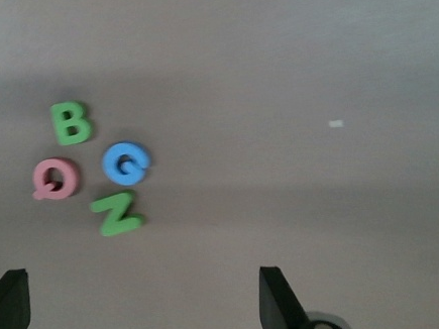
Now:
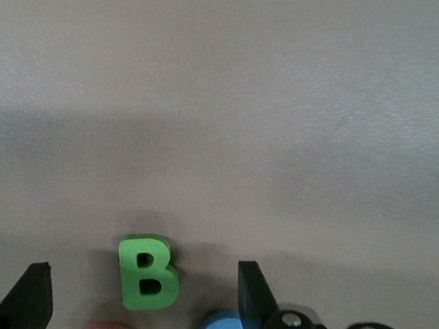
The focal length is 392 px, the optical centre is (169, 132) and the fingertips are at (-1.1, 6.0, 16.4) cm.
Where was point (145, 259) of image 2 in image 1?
[68, 114]
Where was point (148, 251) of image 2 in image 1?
[69, 109]
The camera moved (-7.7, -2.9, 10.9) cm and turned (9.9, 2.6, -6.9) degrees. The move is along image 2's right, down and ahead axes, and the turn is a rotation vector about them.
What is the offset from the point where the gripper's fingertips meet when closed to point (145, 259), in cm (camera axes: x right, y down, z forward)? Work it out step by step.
In image 1: (68, 114)
Lens distortion: small
With the camera's turn undone = (68, 114) rotated by (-9.9, -2.6, 6.9) degrees = (47, 169)
Disparity in x = 47 - 145 = -98 px
Pixels from centre = 47 - 169 = -122 px
Depth = (focal length × move right - pixels from centre × move ahead) / disparity = (392 × (-7.7) - (-122) × 10.9) / (-98) = (-3018.4 - (-1329.8)) / (-98) = -1688.6 / (-98) = 17.2 cm
Right of the camera = (x - centre x) × depth / focal length = (145 - 169) × 17.2 / 392 = -1.1 cm
Down from the camera = (y - centre y) × depth / focal length = (259 - 132) × 17.2 / 392 = 5.6 cm
From the fingertips = (right, down, depth) - fingertips = (-1.1, 5.6, 17.2) - (-1.1, 6.0, 16.4) = (0.0, -0.4, 0.8) cm
Between the fingers? maybe
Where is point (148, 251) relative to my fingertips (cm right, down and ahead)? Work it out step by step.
In image 1: (69, 109)
Lens distortion: small
With the camera's turn undone = (69, 109) rotated by (-9.9, -2.6, 6.9) degrees = (49, 164)
Disparity in x = 49 - 148 = -99 px
Pixels from centre = 49 - 169 = -120 px
Depth = (focal length × move right - pixels from centre × move ahead) / disparity = (392 × (-7.7) - (-120) × 10.9) / (-99) = (-3018.4 - (-1308)) / (-99) = -1710.4 / (-99) = 17.3 cm
Right of the camera = (x - centre x) × depth / focal length = (148 - 169) × 17.3 / 392 = -0.9 cm
Down from the camera = (y - centre y) × depth / focal length = (251 - 132) × 17.3 / 392 = 5.3 cm
From the fingertips = (right, down, depth) - fingertips = (-0.9, 5.3, 17.3) - (-1.1, 6.0, 16.4) = (0.2, -0.7, 0.9) cm
Between the fingers? maybe
